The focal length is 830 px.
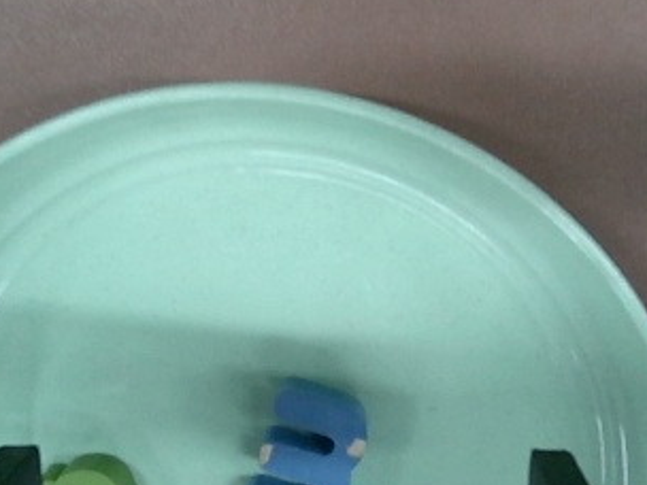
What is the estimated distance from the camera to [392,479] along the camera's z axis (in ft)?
0.69

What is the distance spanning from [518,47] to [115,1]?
94 mm

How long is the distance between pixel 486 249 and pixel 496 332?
0.02 meters

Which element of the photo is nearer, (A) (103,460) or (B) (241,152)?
(B) (241,152)

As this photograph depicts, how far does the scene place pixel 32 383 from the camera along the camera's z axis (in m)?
0.21

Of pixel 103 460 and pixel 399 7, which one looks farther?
pixel 103 460

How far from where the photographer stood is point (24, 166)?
0.582ft

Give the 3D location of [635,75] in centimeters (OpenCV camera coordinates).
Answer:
(7.2, -3.8, 18.5)

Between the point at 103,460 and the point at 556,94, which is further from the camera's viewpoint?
the point at 103,460

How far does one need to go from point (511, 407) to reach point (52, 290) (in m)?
0.12

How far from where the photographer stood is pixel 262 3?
187 mm

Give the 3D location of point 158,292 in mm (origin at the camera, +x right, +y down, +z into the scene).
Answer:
(-40, 12, 201)

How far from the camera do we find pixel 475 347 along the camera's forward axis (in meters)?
0.20

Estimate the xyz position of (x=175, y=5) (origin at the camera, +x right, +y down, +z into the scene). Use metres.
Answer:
(-0.034, -0.055, 0.188)

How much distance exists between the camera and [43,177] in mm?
184

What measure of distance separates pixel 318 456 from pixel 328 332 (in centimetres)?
2.9

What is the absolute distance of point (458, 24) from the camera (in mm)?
185

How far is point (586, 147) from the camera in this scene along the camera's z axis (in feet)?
0.62

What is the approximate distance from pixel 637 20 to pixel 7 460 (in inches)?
6.20

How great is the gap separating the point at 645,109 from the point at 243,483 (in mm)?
134

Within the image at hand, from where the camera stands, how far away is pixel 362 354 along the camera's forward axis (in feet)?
0.66
